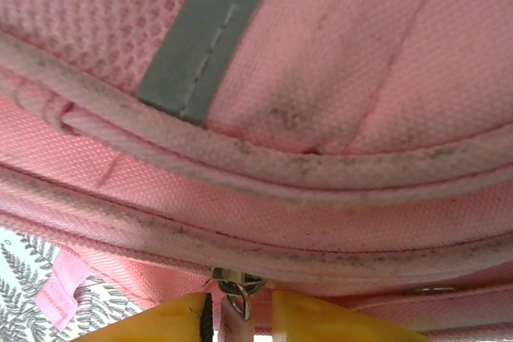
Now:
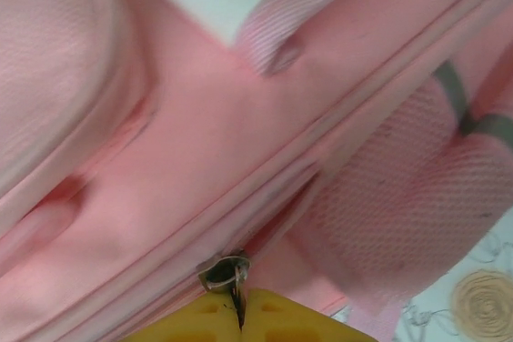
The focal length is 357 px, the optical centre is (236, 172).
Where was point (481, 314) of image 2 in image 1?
out of view
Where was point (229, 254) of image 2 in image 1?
moved
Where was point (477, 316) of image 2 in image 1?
out of view
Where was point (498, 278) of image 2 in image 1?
out of view
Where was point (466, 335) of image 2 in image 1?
out of view
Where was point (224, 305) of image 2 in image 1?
on the gripper
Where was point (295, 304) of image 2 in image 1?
on the gripper
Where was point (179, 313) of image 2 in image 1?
on the gripper
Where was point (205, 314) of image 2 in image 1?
on the gripper
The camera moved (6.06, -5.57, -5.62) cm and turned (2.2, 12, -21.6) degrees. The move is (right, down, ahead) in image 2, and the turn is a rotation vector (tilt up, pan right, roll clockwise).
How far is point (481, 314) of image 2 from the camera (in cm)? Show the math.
Same point in image 1: out of view, so can't triangulate
Depth by eye ≈ 18.4 cm
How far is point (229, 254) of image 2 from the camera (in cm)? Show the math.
Same point in image 1: it moved, so can't triangulate
Depth by eye ≈ 9.8 cm
